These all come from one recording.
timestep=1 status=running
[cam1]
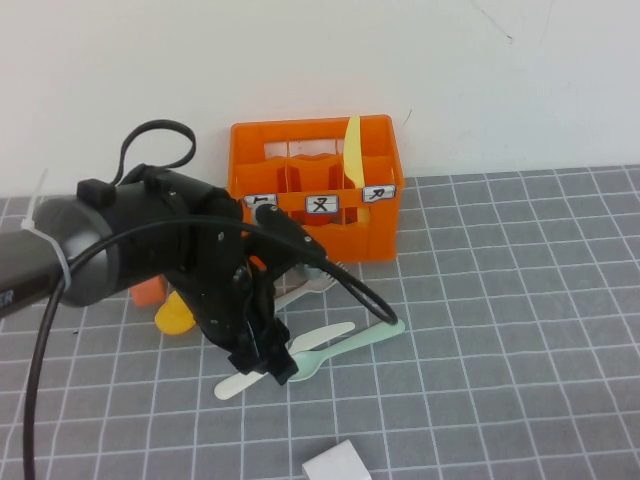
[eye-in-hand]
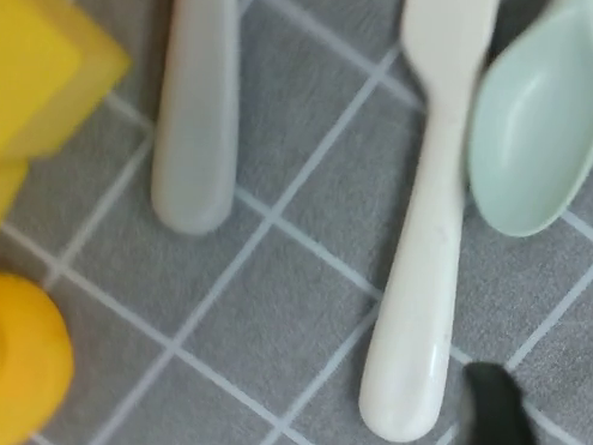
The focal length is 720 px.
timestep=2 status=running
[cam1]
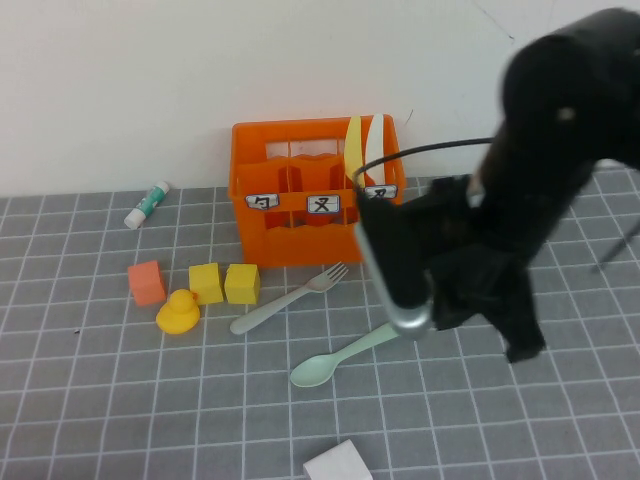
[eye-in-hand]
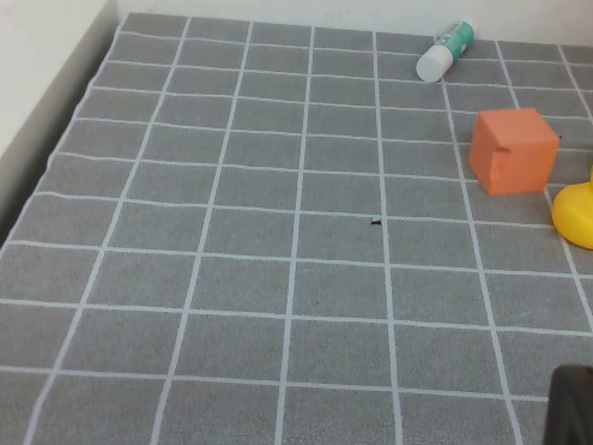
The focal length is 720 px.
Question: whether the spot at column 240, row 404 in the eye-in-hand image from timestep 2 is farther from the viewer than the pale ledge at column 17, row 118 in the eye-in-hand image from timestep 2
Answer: No

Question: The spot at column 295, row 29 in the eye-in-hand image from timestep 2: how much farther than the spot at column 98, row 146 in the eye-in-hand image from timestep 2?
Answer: 14.8 centimetres

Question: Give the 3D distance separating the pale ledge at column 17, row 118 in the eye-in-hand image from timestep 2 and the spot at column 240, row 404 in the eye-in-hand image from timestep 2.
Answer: 27.1 centimetres

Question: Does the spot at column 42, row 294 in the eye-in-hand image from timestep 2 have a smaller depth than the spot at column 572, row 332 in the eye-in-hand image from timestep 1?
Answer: No

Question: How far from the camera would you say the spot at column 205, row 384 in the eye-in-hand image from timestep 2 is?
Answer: 34.1 centimetres

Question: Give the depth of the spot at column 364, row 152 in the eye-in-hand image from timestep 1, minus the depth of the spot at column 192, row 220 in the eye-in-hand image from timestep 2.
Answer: -22.6 centimetres

